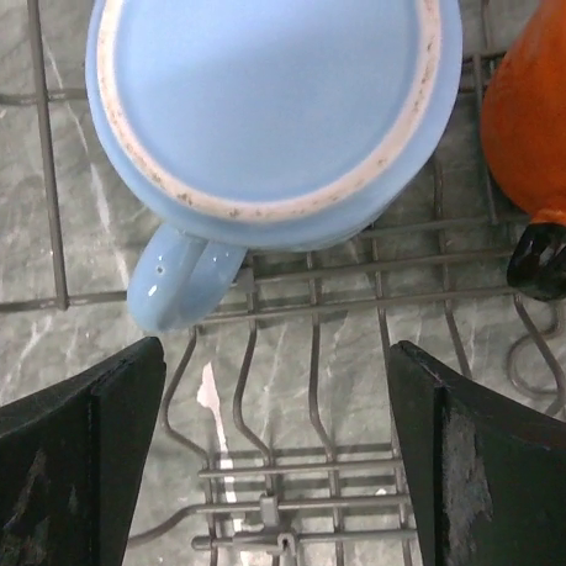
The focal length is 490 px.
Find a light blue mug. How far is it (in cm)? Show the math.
Pixel: (260, 99)
Edges: (114, 166), (422, 166)
Apparent size = 422 - 114 = 308 px
Physical size ≈ 8.3 cm
Depth = focal length × physical size / apparent size = 490 × 8.3 / 308 = 13.2 cm
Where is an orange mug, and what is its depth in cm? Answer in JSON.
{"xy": [562, 110], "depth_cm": 13.3}
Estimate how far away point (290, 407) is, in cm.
22.4
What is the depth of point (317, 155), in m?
0.124
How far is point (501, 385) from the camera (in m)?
0.211
